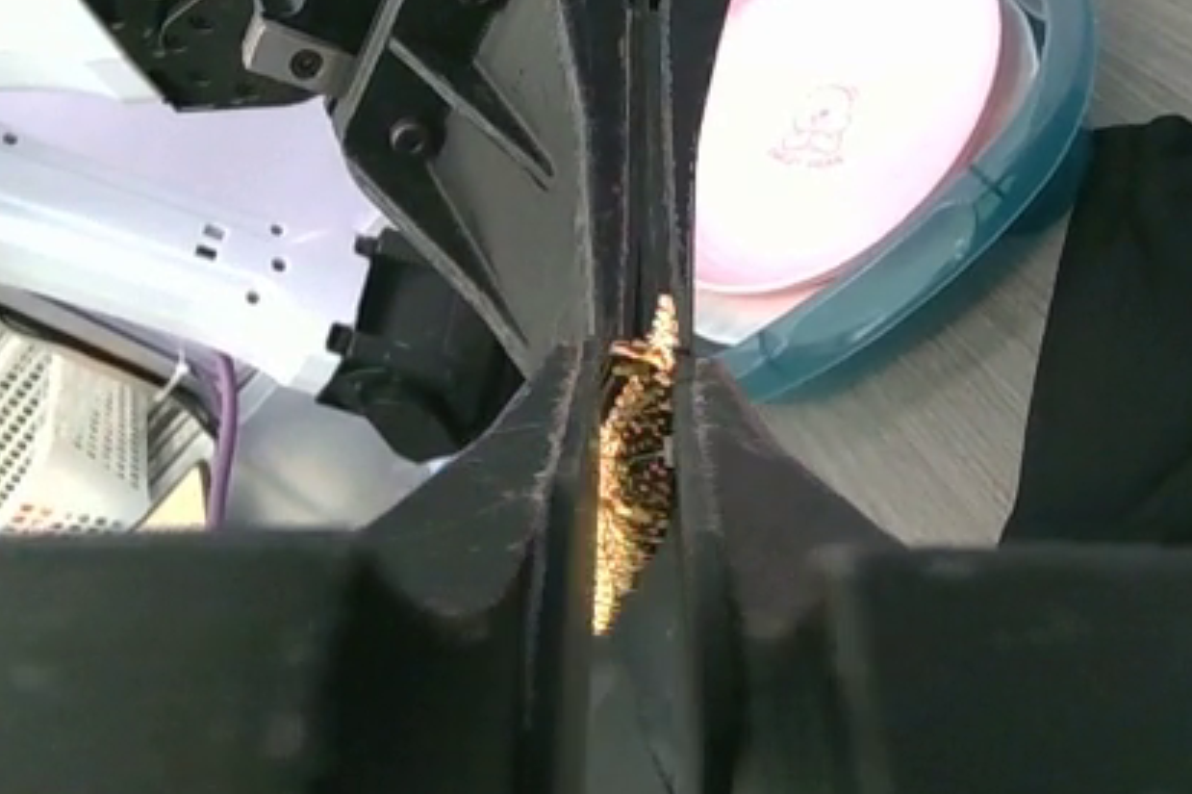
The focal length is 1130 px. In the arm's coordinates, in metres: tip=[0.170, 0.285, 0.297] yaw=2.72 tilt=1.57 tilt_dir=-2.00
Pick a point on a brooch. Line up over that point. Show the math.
Brooch: at (633, 431)
Going straight down, the gripper lands at: (640, 379)
Offset right in the image ~ -0.003 m
Offset up in the image ~ -0.006 m
Image right, in the arm's axes = (cos(yaw), sin(yaw)) = (cos(2.72), sin(2.72)) = (-0.912, 0.409)
Image up, in the arm's axes = (-sin(yaw), cos(yaw)) = (-0.409, -0.912)
Move = offset right * image right + offset up * image up = -0.003 * (-0.912, 0.409) + (-0.006) * (-0.409, -0.912) = (0.005, 0.004) m
Goal = tip + move = (0.170, 0.285) + (0.005, 0.004) = (0.175, 0.289) m
Length of the move = sqrt(0.005**2 + 0.004**2) = 0.006 m
Lined up before the move (within 0.02 m)? 0.006 < 0.02, so yes
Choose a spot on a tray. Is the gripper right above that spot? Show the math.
Tray: at (1046, 102)
Going straight down, the gripper lands at: (640, 379)
Offset right in the image ~ 0.016 m
Offset up in the image ~ 0.210 m
Image right, in the arm's axes = (cos(yaw), sin(yaw)) = (cos(2.72), sin(2.72)) = (-0.912, 0.409)
Image up, in the arm's axes = (-sin(yaw), cos(yaw)) = (-0.409, -0.912)
Move = offset right * image right + offset up * image up = 0.016 * (-0.912, 0.409) + 0.210 * (-0.409, -0.912) = (-0.100, -0.185) m
Goal = tip + move = (0.170, 0.285) + (-0.100, -0.185) = (0.070, 0.100) m
Length of the move = sqrt((-0.100)**2 + (-0.185)**2) = 0.210 m
Lined up (within 0.02 m)? 0.210 >= 0.02, so no
